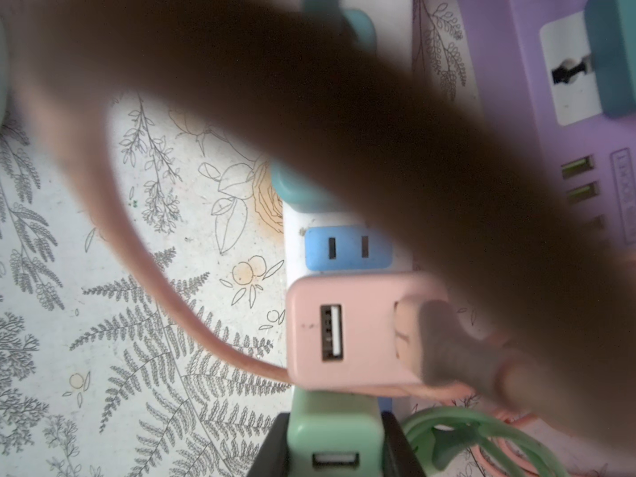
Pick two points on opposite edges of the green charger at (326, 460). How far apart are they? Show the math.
Physical size ≈ 2.4 cm
Edges: (289, 460), (382, 461)
Size in pixels = √((382 - 289)² + (461 - 460)²) = 93 px
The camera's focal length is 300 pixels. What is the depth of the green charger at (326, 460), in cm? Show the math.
Depth = focal length × physical size / size in pixels = 300 × 2.4 / 93 = 7.7 cm
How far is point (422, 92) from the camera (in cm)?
13.6
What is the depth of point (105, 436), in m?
0.16
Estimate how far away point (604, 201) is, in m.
0.11
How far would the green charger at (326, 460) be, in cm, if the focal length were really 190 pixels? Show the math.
Depth = focal length × physical size / size in pixels = 190 × 2.4 / 93 = 4.9 cm
